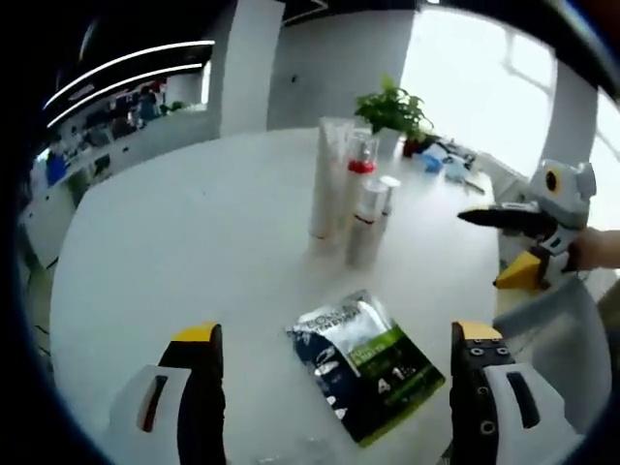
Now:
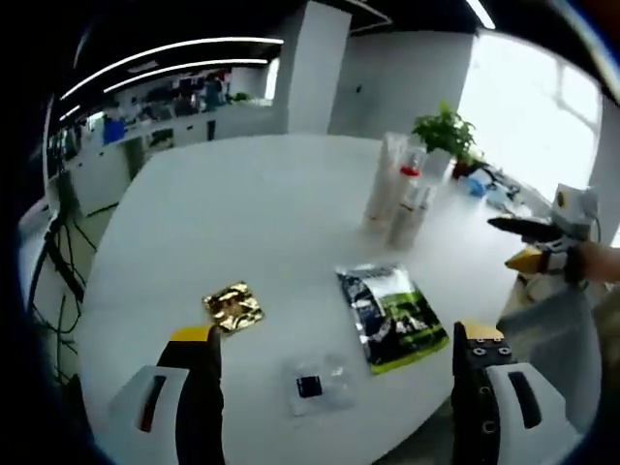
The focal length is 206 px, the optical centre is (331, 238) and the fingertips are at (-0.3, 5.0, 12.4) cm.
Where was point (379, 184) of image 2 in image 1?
[322, 192]
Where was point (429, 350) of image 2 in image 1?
[423, 397]
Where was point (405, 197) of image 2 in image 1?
[360, 205]
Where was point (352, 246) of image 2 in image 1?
[300, 281]
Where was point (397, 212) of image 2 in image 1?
[353, 227]
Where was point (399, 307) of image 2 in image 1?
[377, 359]
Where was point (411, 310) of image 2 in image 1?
[392, 357]
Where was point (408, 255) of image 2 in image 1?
[373, 272]
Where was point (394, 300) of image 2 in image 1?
[369, 351]
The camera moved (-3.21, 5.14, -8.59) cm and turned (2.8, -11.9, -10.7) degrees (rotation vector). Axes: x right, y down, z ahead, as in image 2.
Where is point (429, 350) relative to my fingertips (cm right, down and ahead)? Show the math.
Match in image 1: (423, 397)
Lens distortion: too large to triangulate
Estimated depth ≈ 20.7 cm
Right of the camera ≈ 12.2 cm
Down from the camera ≈ 13.9 cm
Offset = (right, down, depth) - fingertips = (12.2, 13.9, 20.7) - (-0.3, 5.0, 12.4) = (12.5, 8.9, 8.3) cm
Between the fingers? no
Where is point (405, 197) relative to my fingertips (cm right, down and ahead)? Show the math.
Match in image 1: (360, 205)
Lens distortion: too large to triangulate
Estimated depth ≈ 31.4 cm
Right of the camera ≈ 12.0 cm
Down from the camera ≈ -6.7 cm
Offset = (right, down, depth) - fingertips = (12.0, -6.7, 31.4) - (-0.3, 5.0, 12.4) = (12.3, -11.7, 19.0) cm
Between the fingers? no
